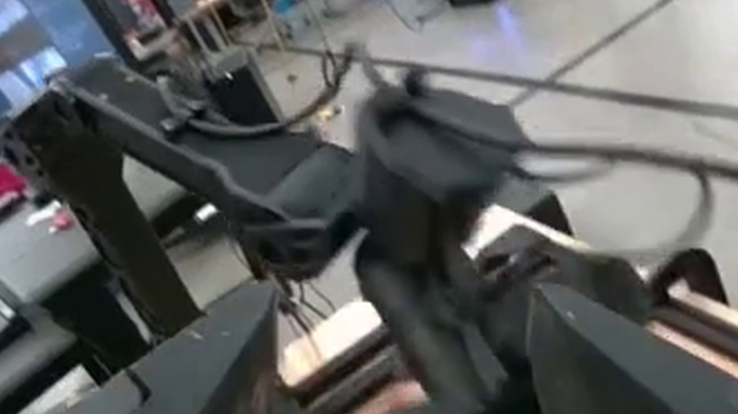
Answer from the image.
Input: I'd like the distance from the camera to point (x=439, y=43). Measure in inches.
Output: 178.5in
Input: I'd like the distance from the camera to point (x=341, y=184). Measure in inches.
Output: 15.8in
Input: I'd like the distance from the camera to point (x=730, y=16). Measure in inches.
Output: 121.6in
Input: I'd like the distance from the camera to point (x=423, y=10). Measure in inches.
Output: 206.5in
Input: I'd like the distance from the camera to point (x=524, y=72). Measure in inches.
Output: 141.0in
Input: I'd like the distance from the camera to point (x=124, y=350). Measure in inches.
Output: 45.3in
